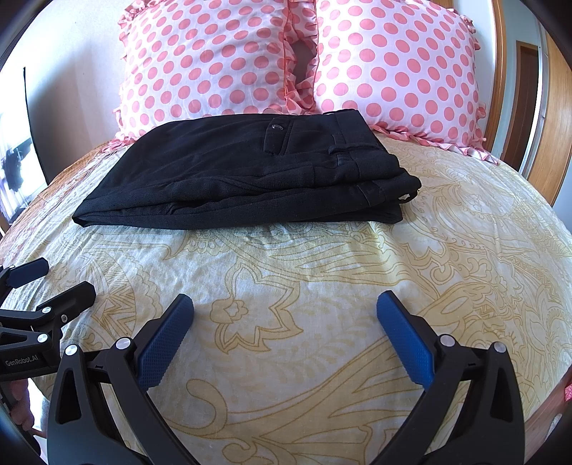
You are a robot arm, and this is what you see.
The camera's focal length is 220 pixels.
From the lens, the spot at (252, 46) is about 310 millimetres away.
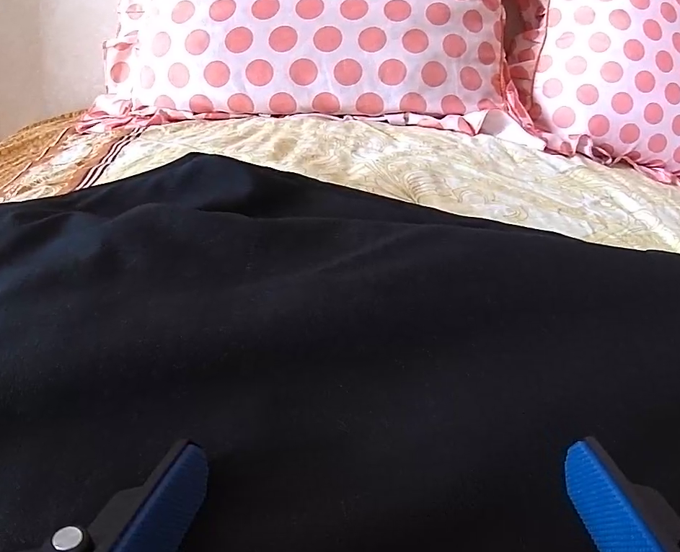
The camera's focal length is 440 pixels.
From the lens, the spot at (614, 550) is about 69 millimetres away.
